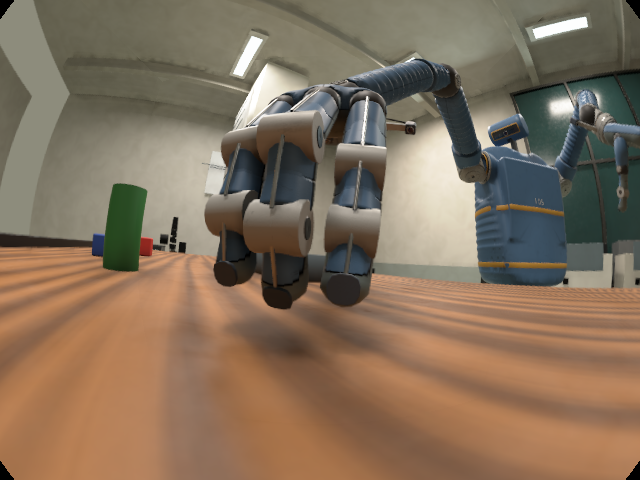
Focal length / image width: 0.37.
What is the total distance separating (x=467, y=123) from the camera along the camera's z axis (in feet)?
1.953

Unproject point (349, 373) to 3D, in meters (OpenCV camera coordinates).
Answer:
(0.011, 0.050, 0.077)

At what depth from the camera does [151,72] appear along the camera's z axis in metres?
2.652

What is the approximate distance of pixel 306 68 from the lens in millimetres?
3354

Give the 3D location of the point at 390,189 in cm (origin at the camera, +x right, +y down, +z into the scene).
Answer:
(159.6, -114.3, 505.6)

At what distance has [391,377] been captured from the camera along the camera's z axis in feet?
0.241

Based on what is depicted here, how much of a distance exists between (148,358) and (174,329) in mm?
37

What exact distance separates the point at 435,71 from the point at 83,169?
19.698ft

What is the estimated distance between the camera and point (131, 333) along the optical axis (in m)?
0.077

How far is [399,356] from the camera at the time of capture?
3.68 inches

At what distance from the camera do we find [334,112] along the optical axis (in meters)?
0.146

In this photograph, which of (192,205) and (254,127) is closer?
(254,127)

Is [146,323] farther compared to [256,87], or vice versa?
[256,87]

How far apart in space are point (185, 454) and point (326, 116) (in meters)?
0.161

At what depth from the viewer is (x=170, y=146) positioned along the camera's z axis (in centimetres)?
416.1

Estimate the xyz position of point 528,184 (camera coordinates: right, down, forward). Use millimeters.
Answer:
(847, -225, 665)

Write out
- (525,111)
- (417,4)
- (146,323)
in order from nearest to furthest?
(146,323)
(417,4)
(525,111)

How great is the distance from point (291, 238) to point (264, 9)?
3.470 metres

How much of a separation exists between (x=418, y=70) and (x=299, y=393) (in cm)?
59.0

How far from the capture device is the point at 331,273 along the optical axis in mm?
102

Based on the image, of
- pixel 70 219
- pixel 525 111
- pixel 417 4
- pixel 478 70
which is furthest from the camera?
pixel 70 219

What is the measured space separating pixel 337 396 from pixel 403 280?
566mm

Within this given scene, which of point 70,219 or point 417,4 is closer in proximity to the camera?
point 417,4
